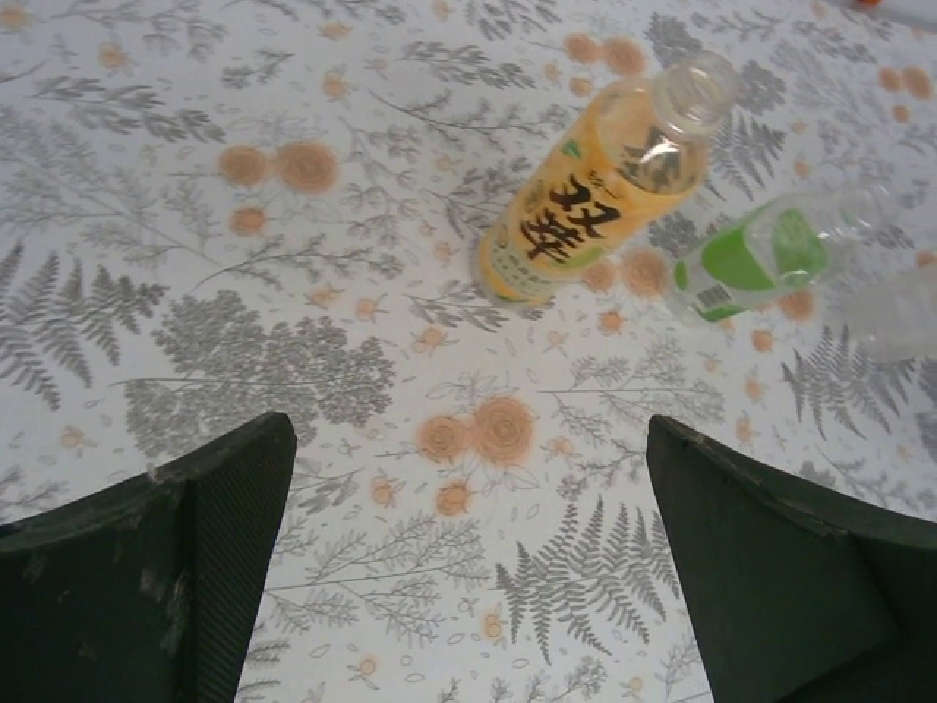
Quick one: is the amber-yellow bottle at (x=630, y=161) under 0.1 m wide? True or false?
true
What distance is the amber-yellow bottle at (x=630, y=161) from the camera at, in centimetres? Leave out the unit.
24.3
